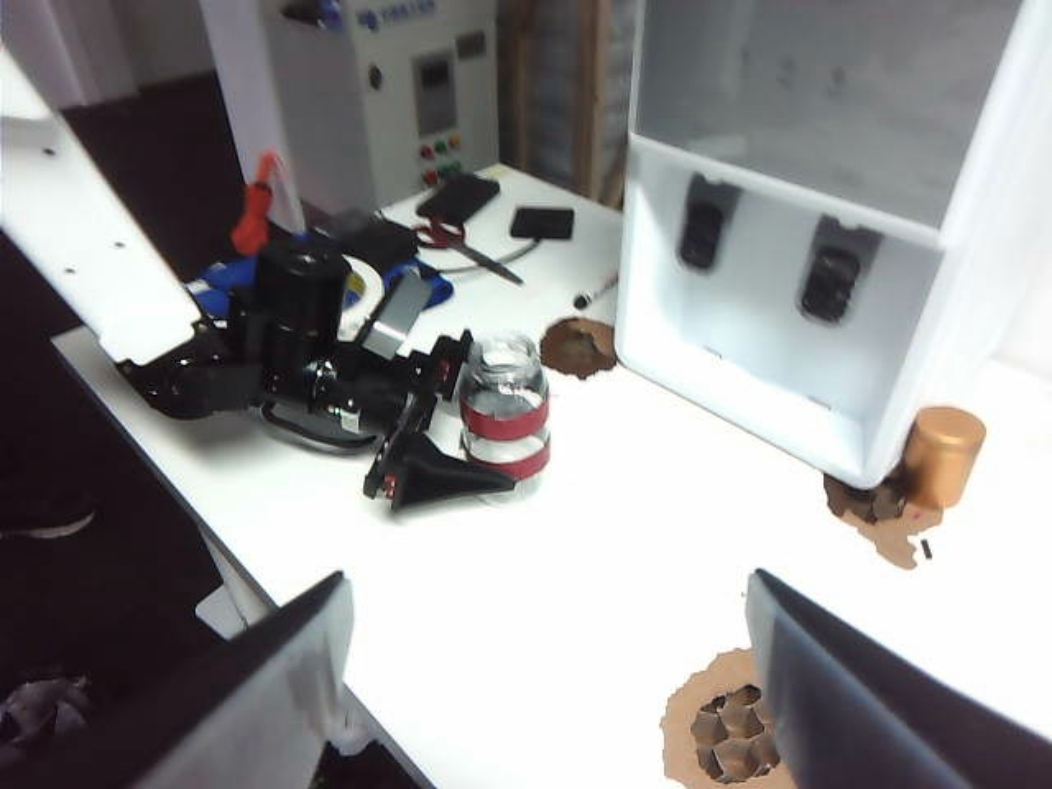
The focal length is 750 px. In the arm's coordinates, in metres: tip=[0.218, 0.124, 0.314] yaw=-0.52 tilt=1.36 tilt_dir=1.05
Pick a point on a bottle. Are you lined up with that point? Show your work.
Bottle: pixel (502, 411)
Where the gripper would land if lowered vertically: below the picture
Error right in the picture ≈ -0.016 m
Error up in the picture ≈ 0.315 m
Picture right, in the arm's axes = (cos(yaw), sin(yaw)) = (cos(-0.52), sin(-0.52)) = (0.868, -0.497)
Picture up, in the arm's axes = (-sin(yaw), cos(yaw)) = (0.497, 0.868)
Move = error right * picture right + error up * picture up = -0.016 * (0.868, -0.497) + 0.315 * (0.497, 0.868) = (0.143, 0.281) m
New position = tip + move = (0.218, 0.124) + (0.143, 0.281) = (0.361, 0.405) m
Distance to move = sqrt(0.143^2 + 0.281^2) = 0.315 m
Lined up (within 0.02 m)? 0.315 >= 0.02, so no
